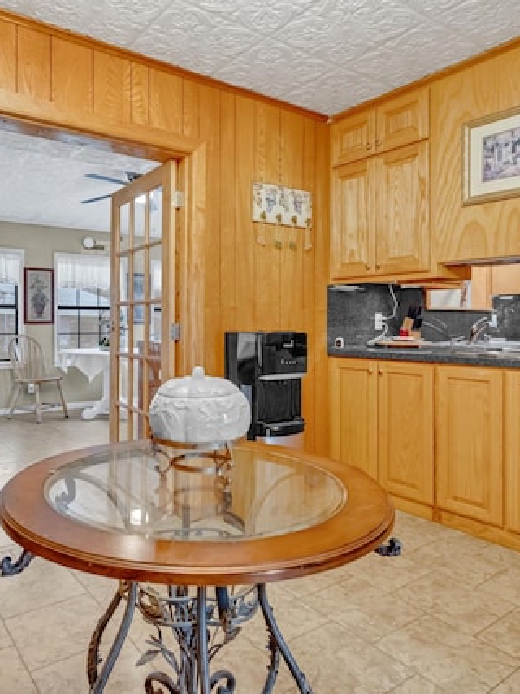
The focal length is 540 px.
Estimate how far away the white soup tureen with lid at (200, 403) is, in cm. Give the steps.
Opposite edges: (148, 409), (250, 408)
True size ~ 22.6 cm
Size in pixels = sqrt((250 - 148)**2 + (409 - 408)**2) = 102 px
Depth = focal length * true size / size in pixels = 540 * 22.6 / 102 = 119.6 cm
